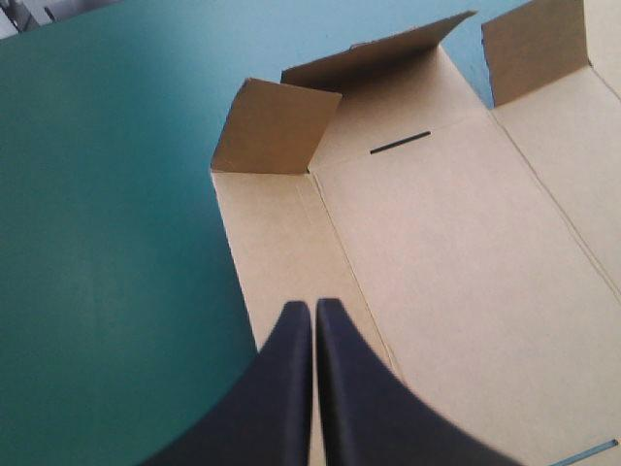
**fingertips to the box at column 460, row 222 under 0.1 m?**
nope

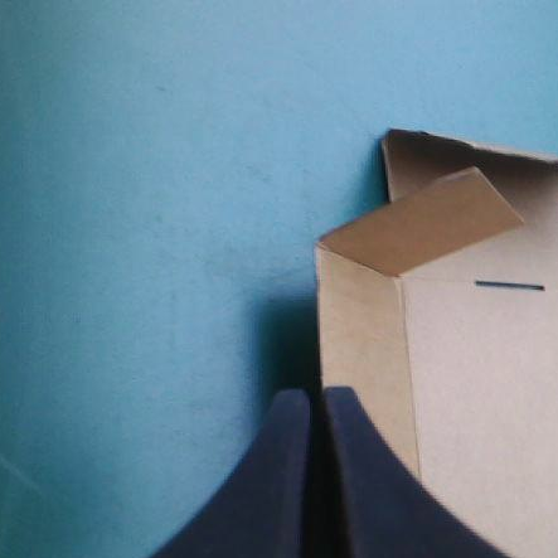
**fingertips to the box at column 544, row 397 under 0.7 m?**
yep

